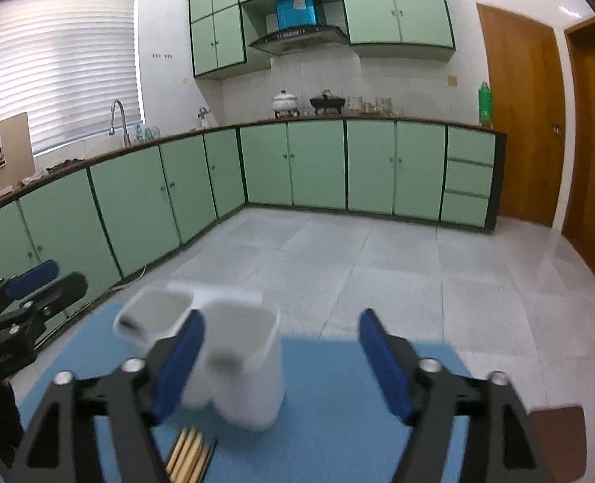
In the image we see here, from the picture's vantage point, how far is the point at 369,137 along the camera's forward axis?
1675 mm

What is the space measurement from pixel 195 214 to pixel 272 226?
568 mm

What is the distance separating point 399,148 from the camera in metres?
1.623

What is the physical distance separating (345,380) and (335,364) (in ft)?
0.087

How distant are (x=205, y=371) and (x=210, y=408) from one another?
0.363ft

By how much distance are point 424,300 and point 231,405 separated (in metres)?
1.101

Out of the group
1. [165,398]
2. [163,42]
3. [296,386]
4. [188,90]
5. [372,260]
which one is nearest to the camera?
[165,398]

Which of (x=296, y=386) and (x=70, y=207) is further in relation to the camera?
(x=70, y=207)

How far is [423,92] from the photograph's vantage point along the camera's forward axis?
175.0cm

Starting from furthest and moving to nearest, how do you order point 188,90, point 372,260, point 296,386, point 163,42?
point 188,90, point 163,42, point 372,260, point 296,386

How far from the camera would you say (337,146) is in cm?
180.7

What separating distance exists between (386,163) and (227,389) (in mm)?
1802

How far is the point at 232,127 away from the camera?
201.0 cm

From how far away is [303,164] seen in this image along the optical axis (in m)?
1.976

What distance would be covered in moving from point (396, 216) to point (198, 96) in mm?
2134

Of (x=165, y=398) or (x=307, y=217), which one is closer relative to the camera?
(x=165, y=398)

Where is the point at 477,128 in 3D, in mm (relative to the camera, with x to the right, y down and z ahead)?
(1187, -739, 1311)

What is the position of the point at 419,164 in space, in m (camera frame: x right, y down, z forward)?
(0.836, -0.529, 1.608)

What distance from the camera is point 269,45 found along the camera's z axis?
1764 millimetres

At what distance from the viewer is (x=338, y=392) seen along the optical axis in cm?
24.8

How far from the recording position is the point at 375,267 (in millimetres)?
1361

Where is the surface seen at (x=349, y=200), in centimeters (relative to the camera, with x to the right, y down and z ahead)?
(39.7, -31.3, 196.2)

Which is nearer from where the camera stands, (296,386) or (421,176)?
(296,386)
